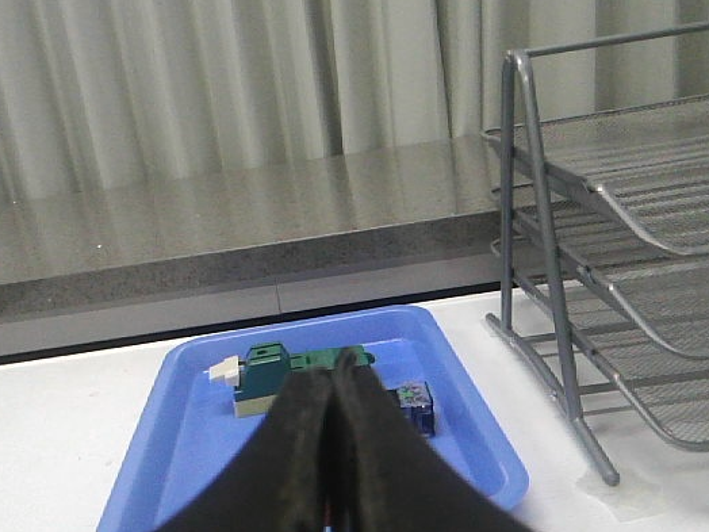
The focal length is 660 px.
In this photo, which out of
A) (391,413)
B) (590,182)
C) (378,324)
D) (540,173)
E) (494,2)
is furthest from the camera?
(494,2)

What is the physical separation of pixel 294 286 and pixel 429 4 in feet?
2.46

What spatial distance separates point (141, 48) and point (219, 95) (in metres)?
0.17

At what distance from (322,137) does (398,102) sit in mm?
166

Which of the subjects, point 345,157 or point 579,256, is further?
point 345,157

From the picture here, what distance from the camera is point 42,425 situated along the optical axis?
23.67 inches

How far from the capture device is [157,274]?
28.87 inches

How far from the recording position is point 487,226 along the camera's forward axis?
0.74 m

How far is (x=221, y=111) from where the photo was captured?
132.8 cm

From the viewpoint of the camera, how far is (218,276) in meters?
0.74

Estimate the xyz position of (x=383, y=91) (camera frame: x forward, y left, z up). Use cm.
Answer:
(132.9, -5.8, 35.0)

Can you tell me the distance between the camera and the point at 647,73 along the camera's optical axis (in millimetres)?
1386

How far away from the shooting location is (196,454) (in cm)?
51.4

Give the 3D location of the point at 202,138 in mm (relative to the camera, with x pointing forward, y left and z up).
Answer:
(1347, 312, 261)

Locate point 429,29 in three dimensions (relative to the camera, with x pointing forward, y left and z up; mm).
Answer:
(1270, -142, 451)

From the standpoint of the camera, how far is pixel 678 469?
0.43 meters

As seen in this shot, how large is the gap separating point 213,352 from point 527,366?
11.70 inches

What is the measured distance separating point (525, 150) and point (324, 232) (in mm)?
289

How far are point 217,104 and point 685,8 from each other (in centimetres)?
94.2

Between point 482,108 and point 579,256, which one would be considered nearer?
point 579,256

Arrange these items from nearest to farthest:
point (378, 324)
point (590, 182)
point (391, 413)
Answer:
point (391, 413), point (590, 182), point (378, 324)

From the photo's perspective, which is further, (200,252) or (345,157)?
(345,157)

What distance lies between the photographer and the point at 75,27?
4.004 feet
